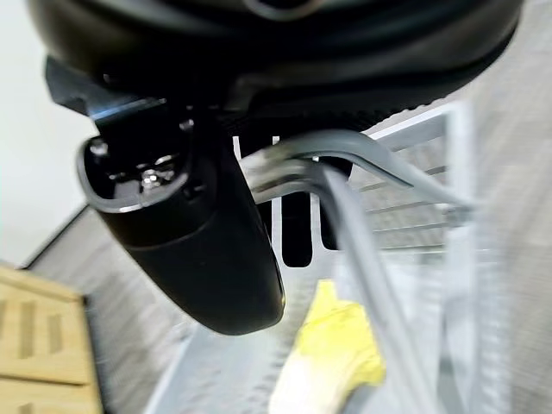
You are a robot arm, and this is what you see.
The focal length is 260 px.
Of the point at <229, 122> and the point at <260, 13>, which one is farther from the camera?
the point at <229, 122>
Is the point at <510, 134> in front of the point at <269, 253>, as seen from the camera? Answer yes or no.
no
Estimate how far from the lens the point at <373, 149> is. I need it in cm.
~9.1 centimeters
